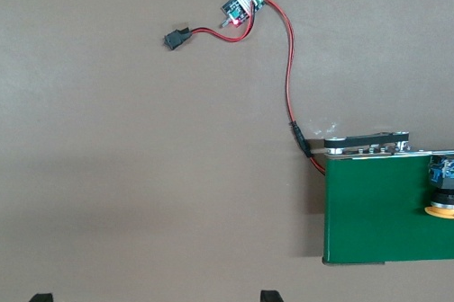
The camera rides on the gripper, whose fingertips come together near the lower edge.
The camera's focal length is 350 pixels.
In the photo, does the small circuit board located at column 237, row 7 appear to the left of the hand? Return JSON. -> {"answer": false}
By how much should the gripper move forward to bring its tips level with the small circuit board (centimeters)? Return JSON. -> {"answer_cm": 34.3}
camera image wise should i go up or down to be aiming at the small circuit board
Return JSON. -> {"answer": "up"}
